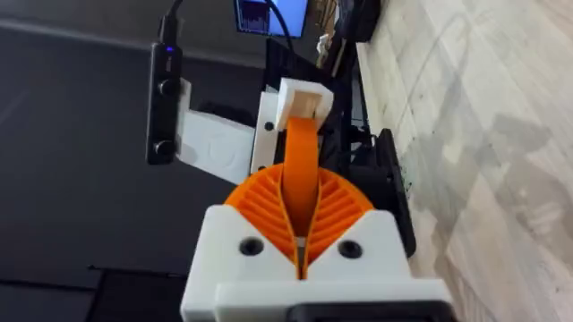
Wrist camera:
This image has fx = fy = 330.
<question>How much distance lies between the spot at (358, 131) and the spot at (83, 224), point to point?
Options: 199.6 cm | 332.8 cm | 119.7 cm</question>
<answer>199.6 cm</answer>
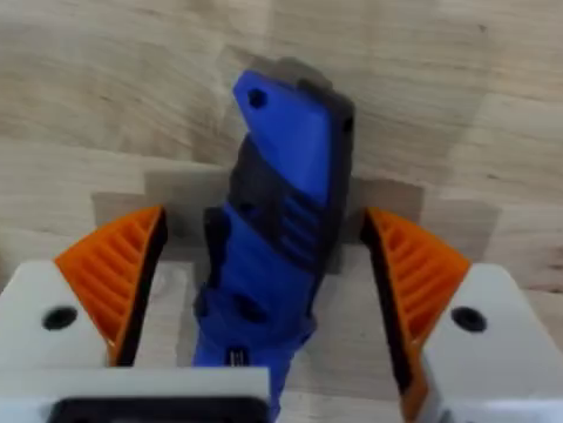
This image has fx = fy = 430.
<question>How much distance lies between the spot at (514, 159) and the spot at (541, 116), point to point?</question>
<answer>2.0 cm</answer>
